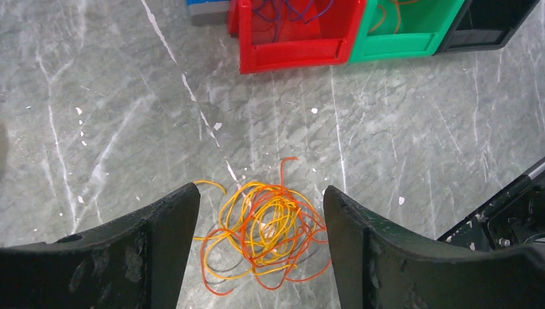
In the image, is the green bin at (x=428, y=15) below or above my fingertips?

Above.

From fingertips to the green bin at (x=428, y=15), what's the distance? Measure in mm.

Approx. 312 mm.

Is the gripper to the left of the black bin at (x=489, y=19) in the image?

Yes.

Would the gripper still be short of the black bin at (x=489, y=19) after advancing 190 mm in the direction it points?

Yes.

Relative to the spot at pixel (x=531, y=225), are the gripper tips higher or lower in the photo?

Higher.

